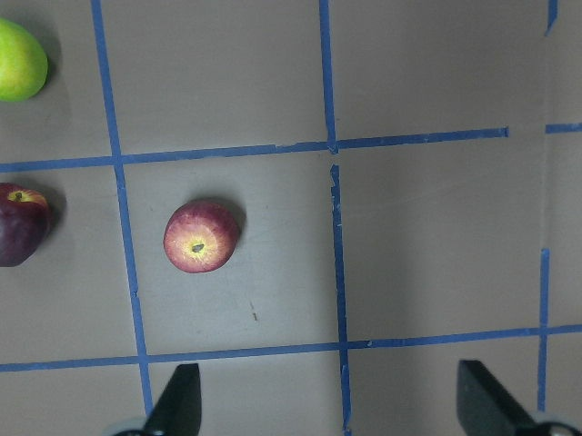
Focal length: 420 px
For alignment with the lime green apple near column 18, row 60, is a rightward move of the end effector required? Reply YES or NO.

NO

What's the approach-axis offset to the red speckled apple near column 202, row 236 from the fingertips?

Approx. 258 millimeters

Quick one: is the red speckled apple near column 202, row 236 leftward of the tool tip? Reply YES or NO.

YES

State the distance between the gripper fingertips and the dark maroon apple near column 20, row 224.

Approx. 391 millimeters

